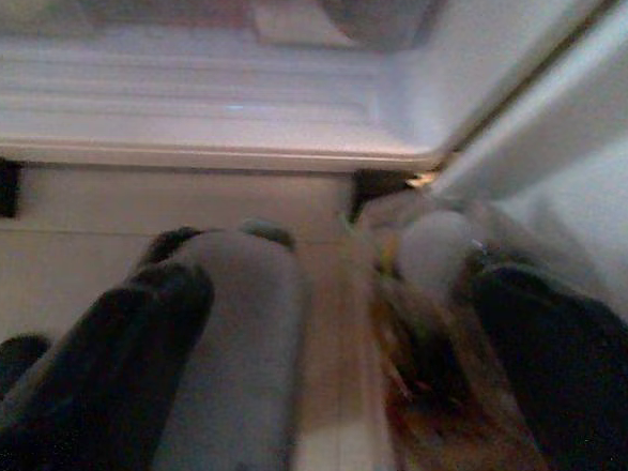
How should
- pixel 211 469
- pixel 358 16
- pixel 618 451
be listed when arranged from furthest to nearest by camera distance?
pixel 358 16, pixel 211 469, pixel 618 451

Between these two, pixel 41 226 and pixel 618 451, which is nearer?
pixel 618 451

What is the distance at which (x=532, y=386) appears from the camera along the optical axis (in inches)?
3.25

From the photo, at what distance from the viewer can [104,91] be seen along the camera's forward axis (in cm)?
42.3

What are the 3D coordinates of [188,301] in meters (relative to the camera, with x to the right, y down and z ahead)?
(-0.026, 0.014, 0.089)

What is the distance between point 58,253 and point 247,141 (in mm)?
269

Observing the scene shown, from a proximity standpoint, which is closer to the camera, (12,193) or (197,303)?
(197,303)

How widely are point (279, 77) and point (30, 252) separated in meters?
0.364

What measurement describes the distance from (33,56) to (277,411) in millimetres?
471

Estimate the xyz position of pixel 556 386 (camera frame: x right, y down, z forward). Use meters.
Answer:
(0.043, 0.027, 0.075)

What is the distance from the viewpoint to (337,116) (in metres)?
0.452

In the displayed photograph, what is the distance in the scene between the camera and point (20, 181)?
0.508 meters

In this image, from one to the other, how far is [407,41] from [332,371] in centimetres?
36.9

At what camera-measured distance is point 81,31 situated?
1.389 feet

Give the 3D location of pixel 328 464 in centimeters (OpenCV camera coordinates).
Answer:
(1.8, 26.5, 49.9)

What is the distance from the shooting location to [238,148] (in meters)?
0.470

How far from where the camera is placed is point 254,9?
418 mm

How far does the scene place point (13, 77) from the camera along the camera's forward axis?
1.384 feet

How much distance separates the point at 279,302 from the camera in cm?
12.8

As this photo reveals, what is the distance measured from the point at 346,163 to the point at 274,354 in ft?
1.284

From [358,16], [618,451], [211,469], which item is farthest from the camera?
[358,16]

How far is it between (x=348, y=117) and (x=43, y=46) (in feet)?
1.019
